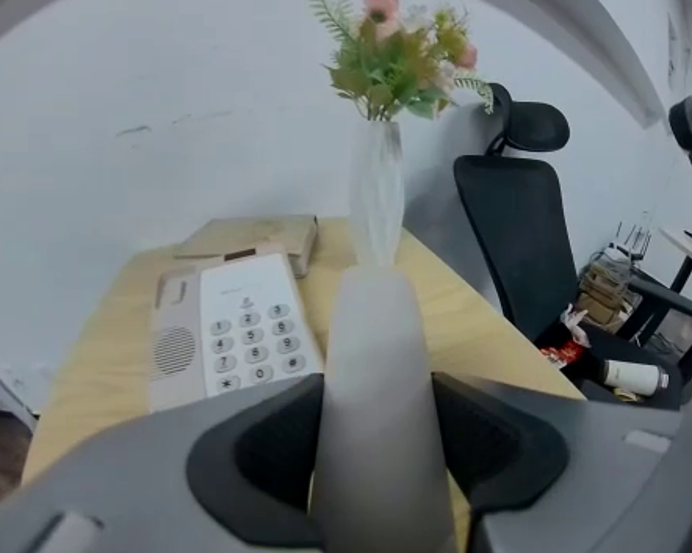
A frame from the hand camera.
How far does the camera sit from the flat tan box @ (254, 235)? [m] about 0.389 metres
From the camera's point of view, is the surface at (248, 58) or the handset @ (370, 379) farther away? the surface at (248, 58)
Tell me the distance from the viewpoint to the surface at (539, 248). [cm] about 52.2 centimetres
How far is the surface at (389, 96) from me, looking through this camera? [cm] about 20.2 centimetres
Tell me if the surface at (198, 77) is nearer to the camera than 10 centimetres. no
